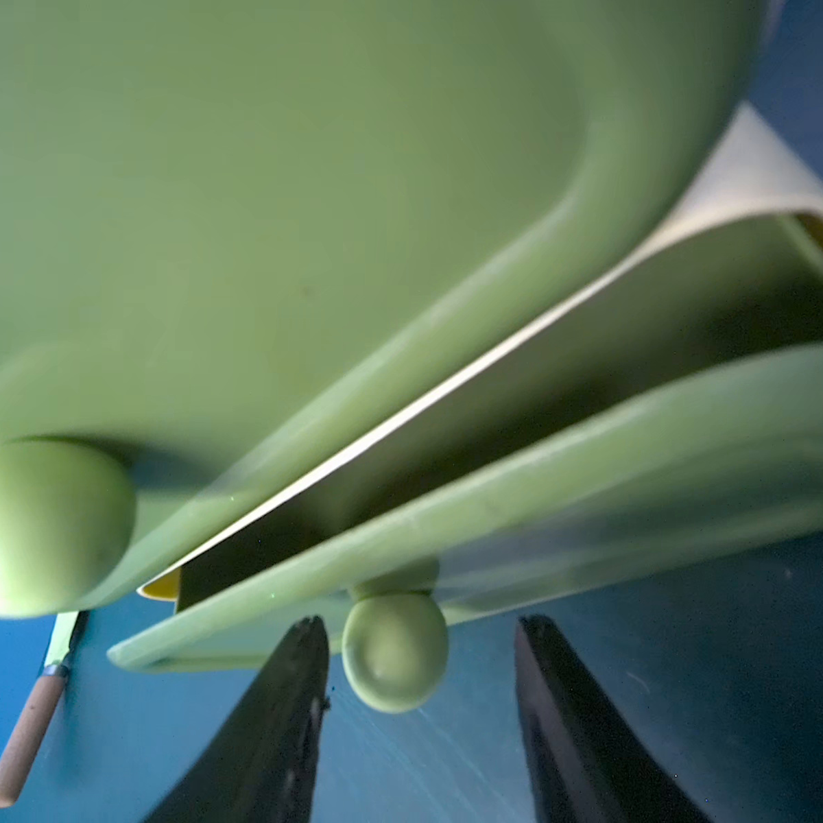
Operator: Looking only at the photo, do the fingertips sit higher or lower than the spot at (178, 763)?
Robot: Higher
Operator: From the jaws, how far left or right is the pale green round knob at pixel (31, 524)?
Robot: Left by 4.6 cm
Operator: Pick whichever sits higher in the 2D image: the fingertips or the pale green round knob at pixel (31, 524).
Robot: The pale green round knob at pixel (31, 524)
